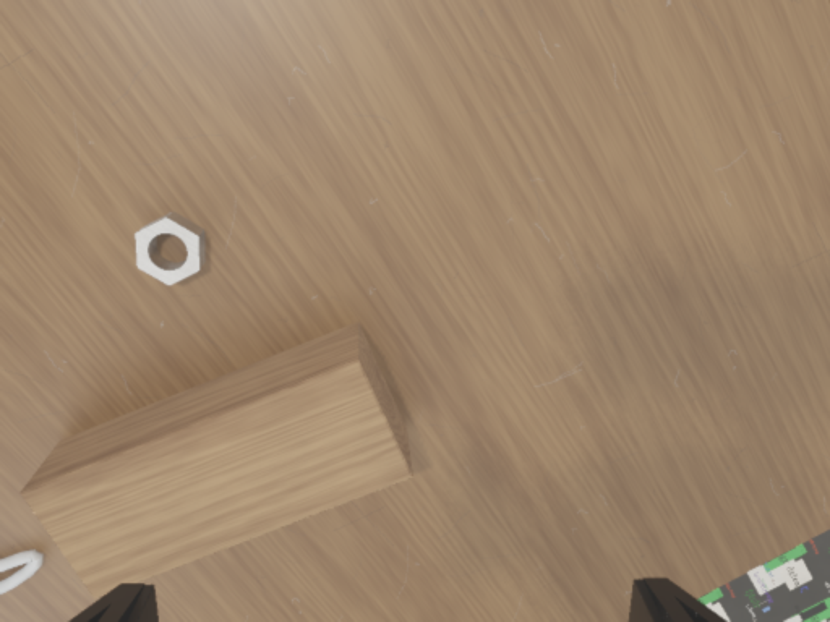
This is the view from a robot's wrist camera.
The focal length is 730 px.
What's the distance between the gripper's fingertips and the nut located at column 159, row 263? [inches] roughly 9.8 in
What's the distance between the gripper's fingertips and the surface at column 33, row 595? [inches] roughly 14.0 in
What's the distance between the gripper's fingertips and the surface at column 59, row 329? [inches] roughly 11.1 in
What's the distance between the gripper's fingertips and the surface at column 725, row 561? [inches] roughly 14.3 in
